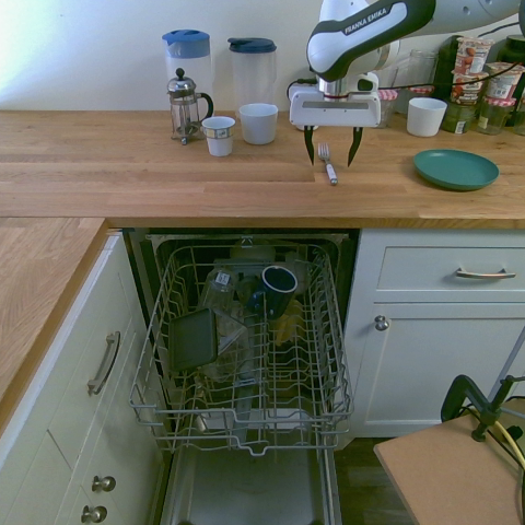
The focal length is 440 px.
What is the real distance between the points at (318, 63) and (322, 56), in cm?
1.5
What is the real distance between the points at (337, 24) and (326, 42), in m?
0.031
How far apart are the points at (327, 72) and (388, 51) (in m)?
0.125
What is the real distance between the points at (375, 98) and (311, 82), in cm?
14.1
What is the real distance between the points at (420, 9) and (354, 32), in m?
0.114
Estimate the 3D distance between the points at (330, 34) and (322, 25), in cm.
3.2
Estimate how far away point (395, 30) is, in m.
0.645
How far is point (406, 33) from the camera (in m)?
0.644
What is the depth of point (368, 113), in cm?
93.9
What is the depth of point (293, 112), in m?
0.965
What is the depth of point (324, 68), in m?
0.765
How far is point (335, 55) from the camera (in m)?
0.738
